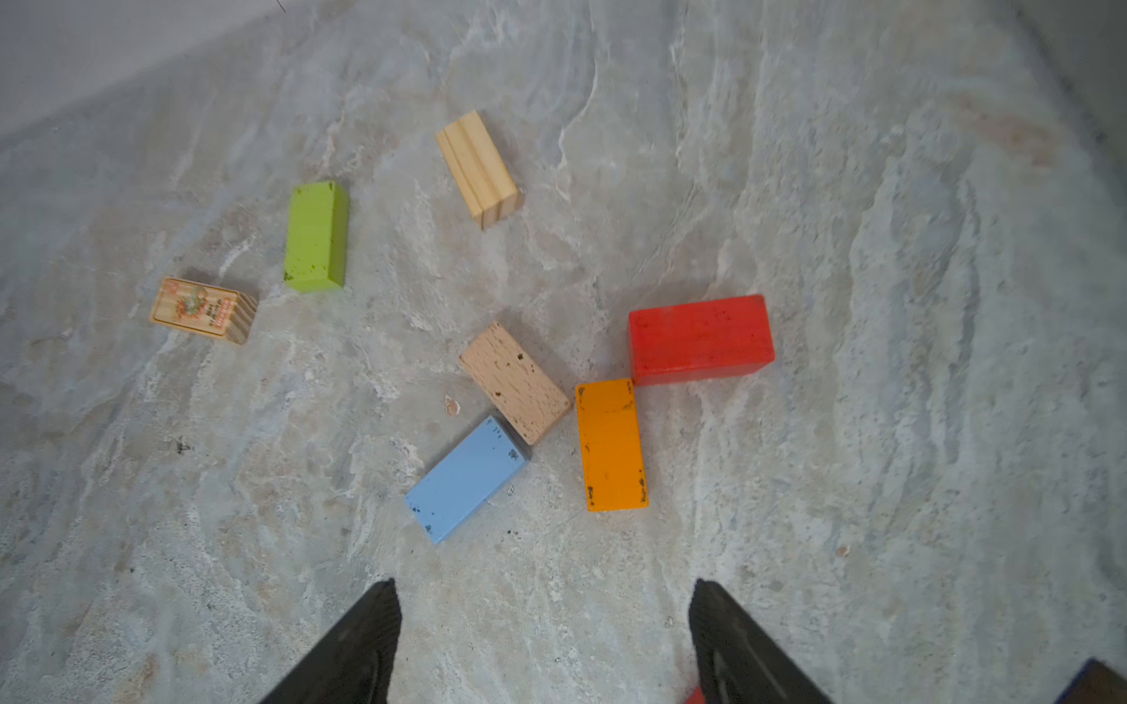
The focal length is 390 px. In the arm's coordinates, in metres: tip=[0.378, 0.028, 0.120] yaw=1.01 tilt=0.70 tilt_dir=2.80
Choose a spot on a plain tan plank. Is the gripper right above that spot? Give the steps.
Plain tan plank: at (510, 377)
Spot straight below the gripper: (580, 534)
Error right in the picture ~ -0.033 m
Error up in the picture ~ 0.075 m
Picture right, in the arm's axes = (cos(yaw), sin(yaw)) = (cos(1.01), sin(1.01)) = (0.532, 0.847)
Picture up, in the arm's axes = (-sin(yaw), cos(yaw)) = (-0.847, 0.532)
Move = error right * picture right + error up * picture up = -0.033 * (0.532, 0.847) + 0.075 * (-0.847, 0.532) = (-0.081, 0.012) m
Goal = tip + move = (0.378, 0.028) + (-0.081, 0.012) = (0.297, 0.040) m
Distance to move = sqrt((-0.081)**2 + 0.012**2) = 0.082 m
Lined up (within 0.02 m)? 0.082 >= 0.02, so no
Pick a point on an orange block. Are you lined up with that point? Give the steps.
Orange block: at (616, 490)
Spot straight below the gripper: (580, 534)
Error right in the picture ~ 0.019 m
Error up in the picture ~ 0.022 m
Picture right, in the arm's axes = (cos(yaw), sin(yaw)) = (cos(1.01), sin(1.01)) = (0.532, 0.847)
Picture up, in the arm's axes = (-sin(yaw), cos(yaw)) = (-0.847, 0.532)
Move = error right * picture right + error up * picture up = 0.019 * (0.532, 0.847) + 0.022 * (-0.847, 0.532) = (-0.009, 0.028) m
Goal = tip + move = (0.378, 0.028) + (-0.009, 0.028) = (0.369, 0.056) m
Distance to move = sqrt((-0.009)**2 + 0.028**2) = 0.029 m
Lined up (within 0.02 m)? 0.029 >= 0.02, so no
